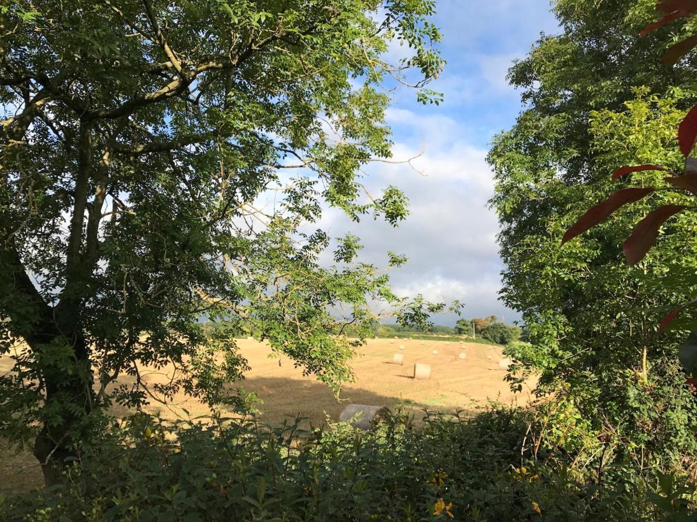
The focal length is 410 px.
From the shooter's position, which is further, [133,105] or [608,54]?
[608,54]

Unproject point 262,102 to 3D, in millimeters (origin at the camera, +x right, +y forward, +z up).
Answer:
(-1647, 7957, 3043)

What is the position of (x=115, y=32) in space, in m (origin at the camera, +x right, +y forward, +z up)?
(-3.13, 5.56, 3.07)

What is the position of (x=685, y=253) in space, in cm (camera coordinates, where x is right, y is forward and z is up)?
(600, 736, 14)

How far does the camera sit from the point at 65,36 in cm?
507

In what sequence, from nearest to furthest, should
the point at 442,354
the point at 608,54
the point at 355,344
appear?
the point at 355,344 < the point at 608,54 < the point at 442,354

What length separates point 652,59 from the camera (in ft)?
40.4

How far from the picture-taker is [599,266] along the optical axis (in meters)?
9.41

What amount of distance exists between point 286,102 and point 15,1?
4.32m

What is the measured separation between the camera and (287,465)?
261cm

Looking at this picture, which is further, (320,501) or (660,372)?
(660,372)

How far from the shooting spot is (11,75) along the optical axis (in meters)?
6.29

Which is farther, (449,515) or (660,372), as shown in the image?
(660,372)

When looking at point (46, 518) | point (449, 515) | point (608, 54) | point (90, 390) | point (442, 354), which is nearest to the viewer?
point (46, 518)

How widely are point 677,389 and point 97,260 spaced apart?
35.7 ft

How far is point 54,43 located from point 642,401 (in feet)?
36.3

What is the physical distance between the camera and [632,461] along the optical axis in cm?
441

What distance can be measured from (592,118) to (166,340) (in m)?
12.4

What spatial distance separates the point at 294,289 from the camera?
23.2 ft

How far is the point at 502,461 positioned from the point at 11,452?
46.1 feet

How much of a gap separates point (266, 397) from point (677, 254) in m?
16.8

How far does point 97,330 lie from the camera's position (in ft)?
19.9

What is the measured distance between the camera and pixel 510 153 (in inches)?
510
